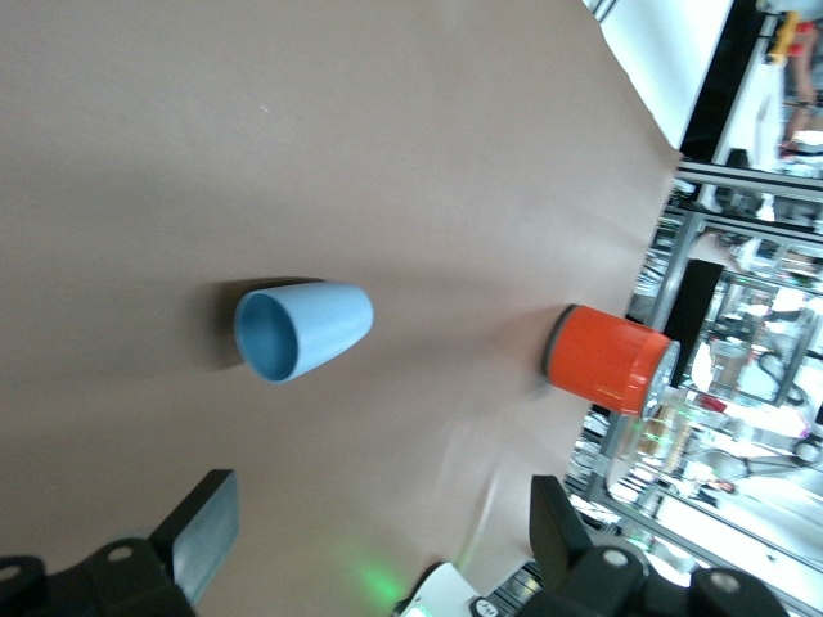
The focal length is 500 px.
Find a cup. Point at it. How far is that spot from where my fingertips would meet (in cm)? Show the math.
Where the fingertips would meet: pixel (384, 502), depth ≈ 16.4 cm
Cup: pixel (278, 333), depth ≈ 41.9 cm
Ahead = object depth - fingertip depth = 41.9 - 16.4 = 25.5 cm
Right of the fingertips ≈ -10.5 cm
Down from the fingertips ≈ -4.6 cm
Total distance = sqrt(ahead^2 + right^2 + down^2) = sqrt(25.5^2 + (-10.5)^2 + (-4.6)^2) = 28.0 cm
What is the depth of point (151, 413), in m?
0.381
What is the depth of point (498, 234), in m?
0.707
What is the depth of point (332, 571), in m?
0.650
